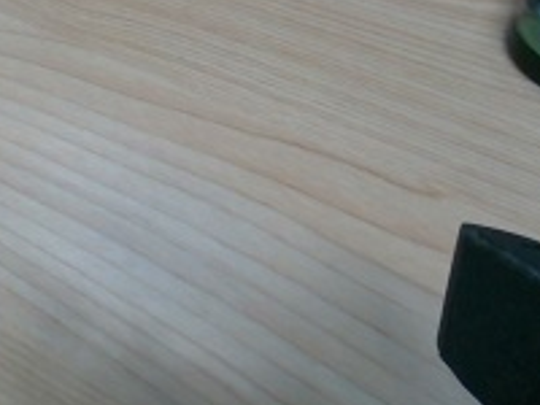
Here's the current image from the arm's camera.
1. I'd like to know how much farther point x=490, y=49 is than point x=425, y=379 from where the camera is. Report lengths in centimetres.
6.6 cm.
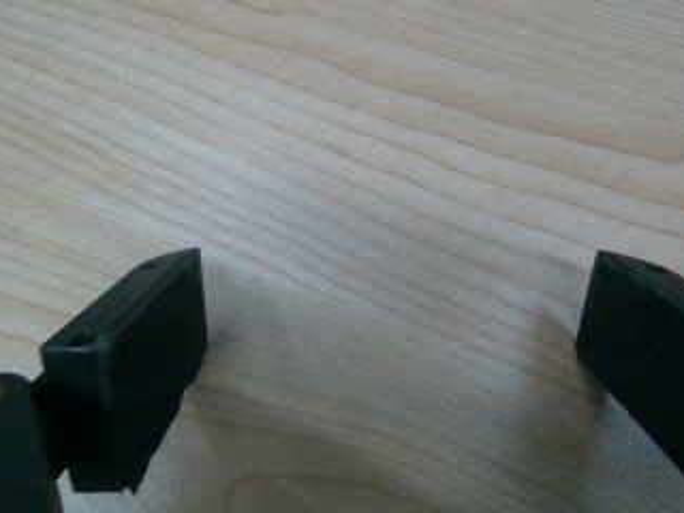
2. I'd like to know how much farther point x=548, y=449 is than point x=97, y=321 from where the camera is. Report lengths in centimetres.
2.9 cm.
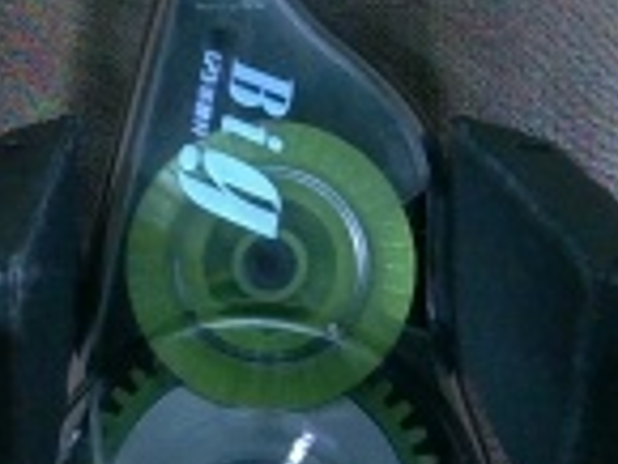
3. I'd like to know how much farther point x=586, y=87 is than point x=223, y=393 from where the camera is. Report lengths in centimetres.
5.9 cm.
